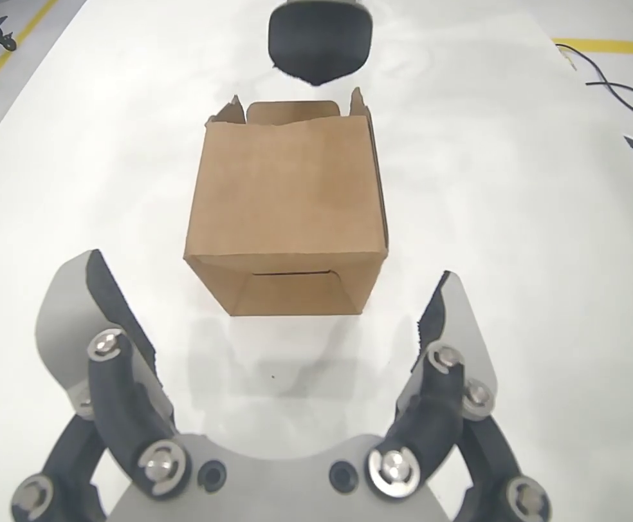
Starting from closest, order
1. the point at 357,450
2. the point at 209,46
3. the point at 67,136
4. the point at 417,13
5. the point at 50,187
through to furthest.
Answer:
the point at 357,450 → the point at 50,187 → the point at 67,136 → the point at 209,46 → the point at 417,13

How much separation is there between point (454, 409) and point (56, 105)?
0.424 meters

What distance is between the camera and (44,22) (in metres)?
1.706

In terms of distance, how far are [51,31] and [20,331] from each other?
2.549m

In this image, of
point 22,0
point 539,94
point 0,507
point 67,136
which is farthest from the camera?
point 22,0

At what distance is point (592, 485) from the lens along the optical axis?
0.150m

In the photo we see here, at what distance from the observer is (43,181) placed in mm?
237

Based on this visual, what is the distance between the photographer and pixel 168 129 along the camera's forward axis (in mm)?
265

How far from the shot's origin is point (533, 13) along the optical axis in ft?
4.775

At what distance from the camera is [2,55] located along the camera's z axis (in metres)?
1.553

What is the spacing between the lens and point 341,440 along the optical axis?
6.12 inches

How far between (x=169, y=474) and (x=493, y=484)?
0.070 m

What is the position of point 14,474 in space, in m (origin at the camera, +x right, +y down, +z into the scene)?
(-0.161, 0.116, 0.137)

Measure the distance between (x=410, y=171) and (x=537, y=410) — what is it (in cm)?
17.1

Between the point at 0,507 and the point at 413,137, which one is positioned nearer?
the point at 0,507

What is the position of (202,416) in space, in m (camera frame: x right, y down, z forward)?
(-0.061, 0.083, 0.157)

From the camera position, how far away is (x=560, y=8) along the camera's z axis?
1.475 meters

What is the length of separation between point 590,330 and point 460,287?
13.5 cm

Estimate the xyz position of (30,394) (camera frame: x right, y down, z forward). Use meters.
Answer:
(-0.168, 0.079, 0.157)

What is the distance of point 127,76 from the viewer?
1.004 feet

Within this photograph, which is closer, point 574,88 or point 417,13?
point 574,88

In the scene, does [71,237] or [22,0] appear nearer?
[71,237]

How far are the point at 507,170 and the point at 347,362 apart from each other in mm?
195
